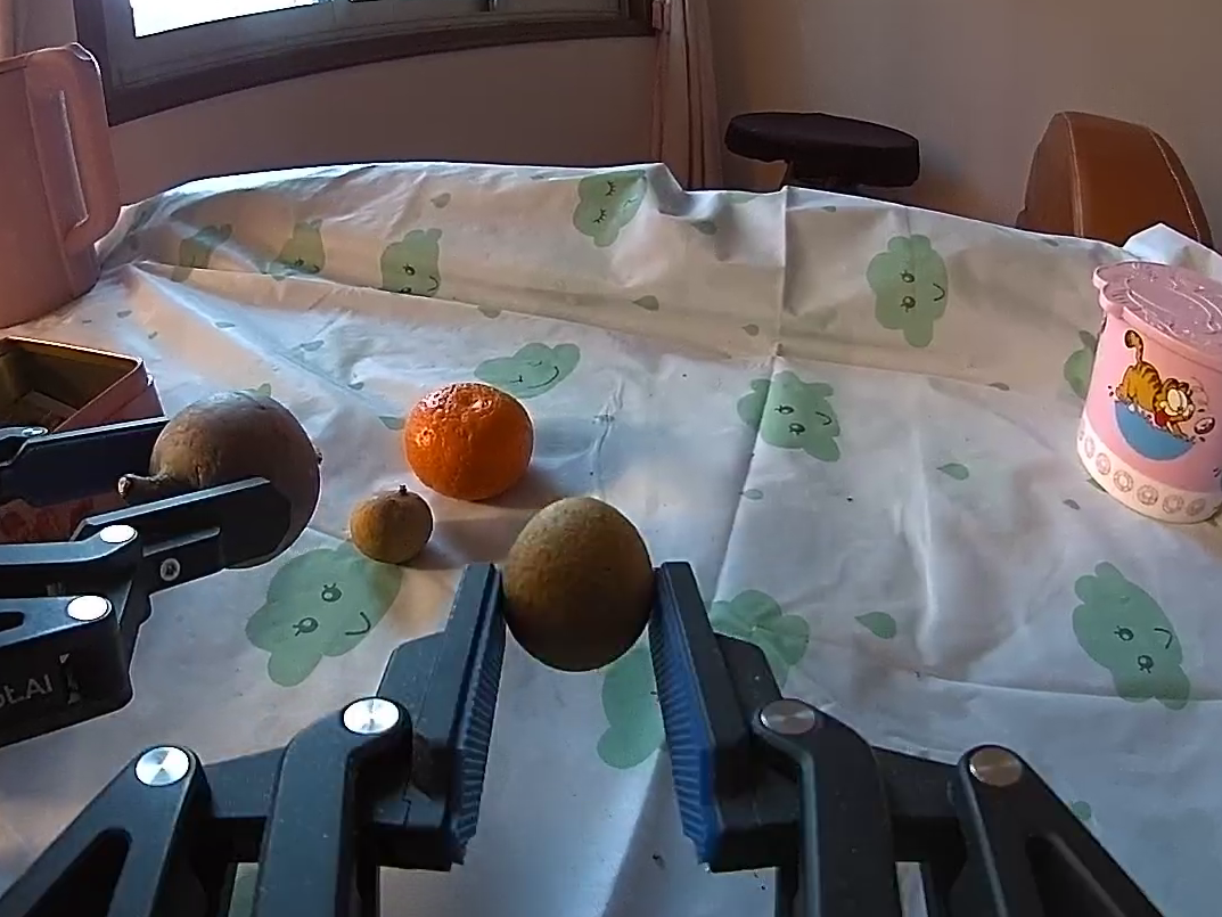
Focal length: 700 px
[request] If a sideways scanning beam hits the pink cartoon cup at <1166, 445> after the small brown fruit at <577, 570>, is it travelling toward the left or right?
[reply] right
[request] If you subtract the horizontal image position of the pink cartoon cup at <1166, 445> from that of the small brown fruit at <577, 570>, measured from the left edge, is the result positive?
[reply] no
